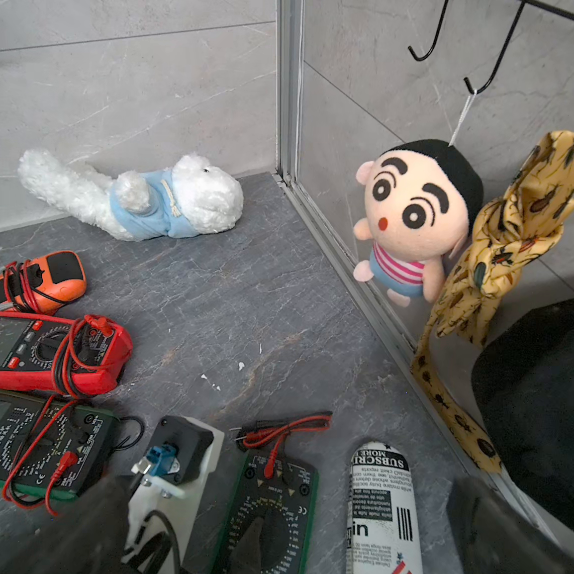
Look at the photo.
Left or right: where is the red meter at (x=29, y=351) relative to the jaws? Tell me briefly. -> For the red meter at (x=29, y=351), it's left.
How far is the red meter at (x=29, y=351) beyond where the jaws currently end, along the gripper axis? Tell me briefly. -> 24.5 centimeters or so.
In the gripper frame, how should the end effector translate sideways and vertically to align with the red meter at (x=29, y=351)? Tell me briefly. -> The gripper should go 29.9 centimeters left and 12.8 centimeters down.
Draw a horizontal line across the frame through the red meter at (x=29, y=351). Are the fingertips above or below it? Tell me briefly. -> The fingertips appear below the red meter at (x=29, y=351) in the frame.
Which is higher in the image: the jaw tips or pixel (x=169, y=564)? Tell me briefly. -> The jaw tips are higher in the image.
